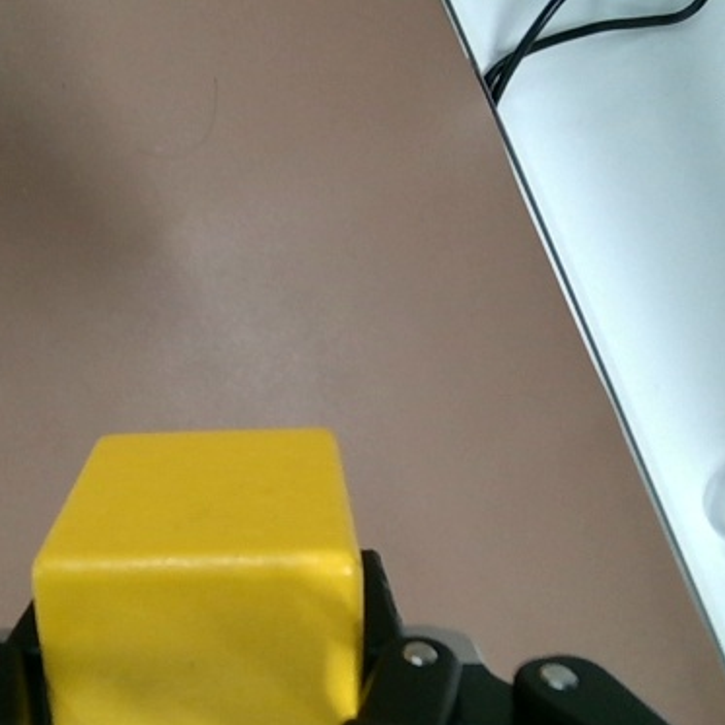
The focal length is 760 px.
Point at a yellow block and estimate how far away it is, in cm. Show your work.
Pixel: (197, 580)
Opposite edges: (38, 610), (360, 600)
Size in the image = sqrt((360 - 38)^2 + (610 - 600)^2) = 322 px
Real size ≈ 5.0 cm
Depth = focal length * real size / size in the image = 760 * 5.0 / 322 = 11.8 cm
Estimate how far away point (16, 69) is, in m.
0.389
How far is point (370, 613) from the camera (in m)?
0.129
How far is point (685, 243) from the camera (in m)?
0.476
